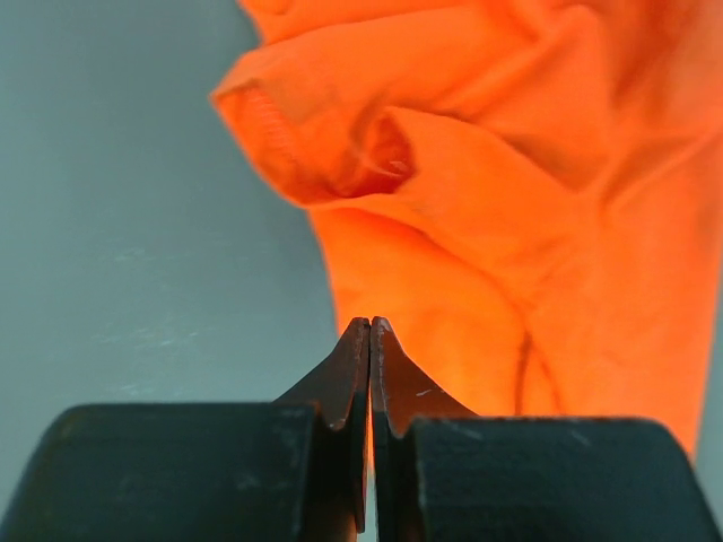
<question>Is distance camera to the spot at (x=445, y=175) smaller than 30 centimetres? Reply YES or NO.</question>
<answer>YES</answer>
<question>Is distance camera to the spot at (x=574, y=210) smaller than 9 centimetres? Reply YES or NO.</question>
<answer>NO</answer>
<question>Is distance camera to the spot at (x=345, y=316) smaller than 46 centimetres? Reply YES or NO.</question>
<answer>YES</answer>
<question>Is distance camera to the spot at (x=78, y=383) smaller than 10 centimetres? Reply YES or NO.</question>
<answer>NO</answer>
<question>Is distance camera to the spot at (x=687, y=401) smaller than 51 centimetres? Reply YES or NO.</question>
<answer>YES</answer>
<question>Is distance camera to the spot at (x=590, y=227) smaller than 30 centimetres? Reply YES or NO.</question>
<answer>YES</answer>
